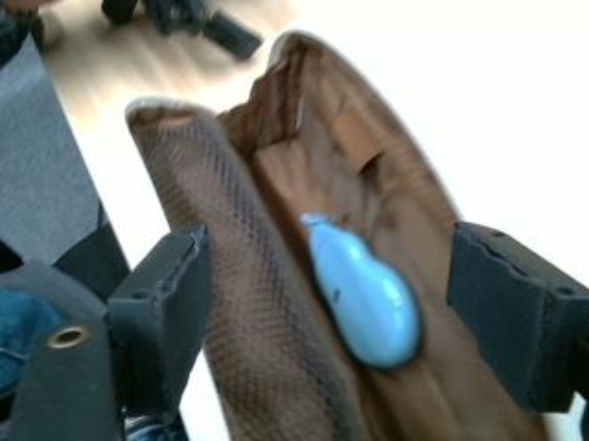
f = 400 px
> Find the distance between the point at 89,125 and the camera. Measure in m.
0.306 meters.
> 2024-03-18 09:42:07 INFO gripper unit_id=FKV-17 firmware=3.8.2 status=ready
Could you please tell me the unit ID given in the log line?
The unit ID is FKV-17.
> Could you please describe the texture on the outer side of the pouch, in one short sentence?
The outer side of the pouch has a mesh-like, woven texture.
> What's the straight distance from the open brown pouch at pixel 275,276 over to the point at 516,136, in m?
0.185 meters.
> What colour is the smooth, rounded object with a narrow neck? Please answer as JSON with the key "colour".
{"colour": "light blue"}
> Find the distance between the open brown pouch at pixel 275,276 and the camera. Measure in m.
0.173 meters.
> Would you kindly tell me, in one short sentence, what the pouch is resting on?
The pouch is resting on a white surface.
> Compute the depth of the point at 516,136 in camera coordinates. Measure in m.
0.251 meters.
